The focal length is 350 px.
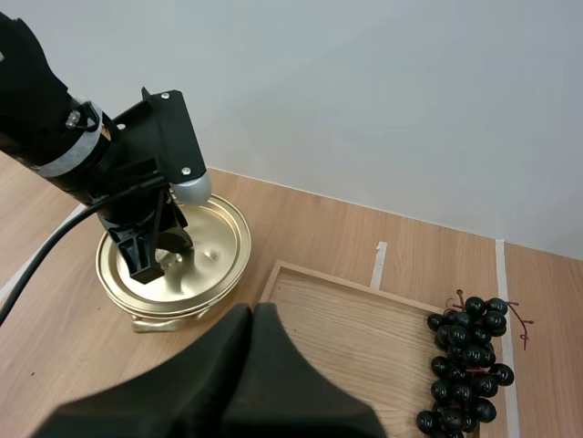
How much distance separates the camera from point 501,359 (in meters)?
0.404

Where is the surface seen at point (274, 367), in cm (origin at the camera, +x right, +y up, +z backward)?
(-0.4, -3.0, -7.3)

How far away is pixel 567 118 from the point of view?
0.356 m

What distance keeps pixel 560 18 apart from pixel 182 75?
0.407 m

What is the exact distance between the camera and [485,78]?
0.351m

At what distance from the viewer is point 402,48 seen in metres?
0.353

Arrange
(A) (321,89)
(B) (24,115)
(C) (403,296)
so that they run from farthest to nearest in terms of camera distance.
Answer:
(C) (403,296), (A) (321,89), (B) (24,115)

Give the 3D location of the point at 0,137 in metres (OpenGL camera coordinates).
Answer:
(-0.167, 0.049, -0.199)

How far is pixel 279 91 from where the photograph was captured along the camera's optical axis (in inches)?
17.19

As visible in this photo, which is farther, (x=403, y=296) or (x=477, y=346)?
(x=403, y=296)

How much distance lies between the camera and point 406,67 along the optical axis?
0.366 m

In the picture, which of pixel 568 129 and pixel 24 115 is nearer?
pixel 24 115

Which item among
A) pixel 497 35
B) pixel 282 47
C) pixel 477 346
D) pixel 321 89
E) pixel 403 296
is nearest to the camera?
pixel 497 35

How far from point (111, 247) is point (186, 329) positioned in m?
0.128

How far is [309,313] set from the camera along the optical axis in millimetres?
426

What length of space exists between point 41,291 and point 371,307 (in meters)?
0.413

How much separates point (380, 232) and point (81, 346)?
1.335ft

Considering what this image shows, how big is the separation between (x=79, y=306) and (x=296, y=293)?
26.7cm

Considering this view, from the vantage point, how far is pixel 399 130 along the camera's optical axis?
427 mm

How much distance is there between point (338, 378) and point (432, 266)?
0.204 m

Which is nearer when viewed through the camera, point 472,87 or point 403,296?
point 472,87

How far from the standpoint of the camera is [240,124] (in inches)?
19.55

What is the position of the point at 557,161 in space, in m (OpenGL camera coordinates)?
(0.298, 0.069, -0.394)
